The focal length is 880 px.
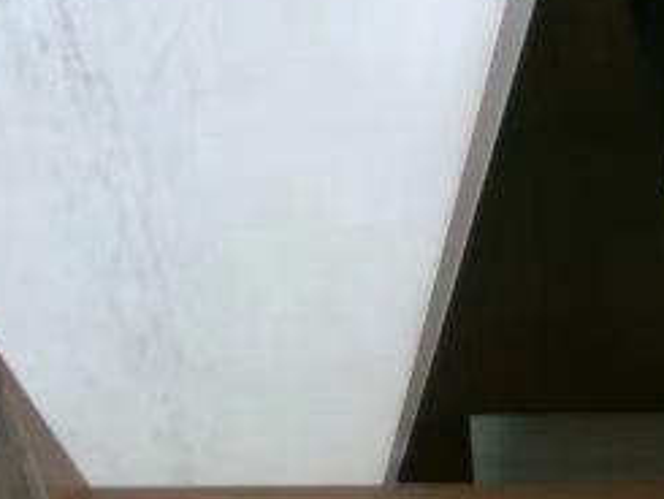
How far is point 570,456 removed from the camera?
1.156 m

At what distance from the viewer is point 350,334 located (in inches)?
29.10

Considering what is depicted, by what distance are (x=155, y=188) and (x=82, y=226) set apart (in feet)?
0.228

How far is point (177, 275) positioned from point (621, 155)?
1.405 ft

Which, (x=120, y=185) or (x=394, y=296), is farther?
(x=394, y=296)

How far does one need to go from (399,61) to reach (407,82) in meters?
0.018

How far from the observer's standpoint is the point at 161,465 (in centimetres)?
101.1

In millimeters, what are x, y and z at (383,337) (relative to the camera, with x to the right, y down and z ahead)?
(41, 75, 746)

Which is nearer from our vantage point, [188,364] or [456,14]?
[456,14]

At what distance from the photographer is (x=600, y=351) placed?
1.056 metres

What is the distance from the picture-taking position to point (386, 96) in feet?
1.640

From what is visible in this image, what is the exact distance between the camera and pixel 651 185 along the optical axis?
0.871 meters

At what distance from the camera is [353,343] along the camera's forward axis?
2.474ft

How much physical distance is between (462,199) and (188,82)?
0.201 m

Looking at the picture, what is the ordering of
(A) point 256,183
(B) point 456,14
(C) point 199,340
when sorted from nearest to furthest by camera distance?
(B) point 456,14, (A) point 256,183, (C) point 199,340

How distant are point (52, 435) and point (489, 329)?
49.3cm

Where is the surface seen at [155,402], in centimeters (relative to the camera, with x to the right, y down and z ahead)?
(-17.5, 15.2, 85.3)

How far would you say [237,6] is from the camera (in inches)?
17.23

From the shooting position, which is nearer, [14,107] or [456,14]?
[456,14]

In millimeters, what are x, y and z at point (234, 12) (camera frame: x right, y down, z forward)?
(-49, -116, 441)

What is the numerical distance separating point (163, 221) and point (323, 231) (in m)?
0.109

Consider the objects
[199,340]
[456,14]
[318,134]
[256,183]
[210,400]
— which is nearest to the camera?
[456,14]

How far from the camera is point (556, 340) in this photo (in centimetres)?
104.0
